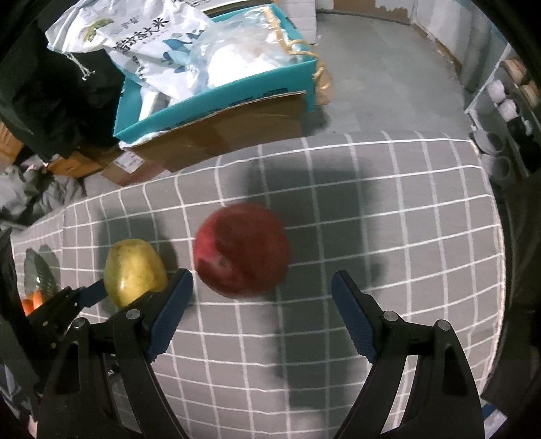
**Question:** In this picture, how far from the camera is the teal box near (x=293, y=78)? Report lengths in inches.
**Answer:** about 9.8 in

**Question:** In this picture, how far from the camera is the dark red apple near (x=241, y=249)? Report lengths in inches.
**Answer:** about 4.8 in

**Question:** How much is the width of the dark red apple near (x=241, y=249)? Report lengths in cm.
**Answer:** about 6.5 cm

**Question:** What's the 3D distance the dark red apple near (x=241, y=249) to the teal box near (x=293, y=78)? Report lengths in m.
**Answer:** about 0.261 m

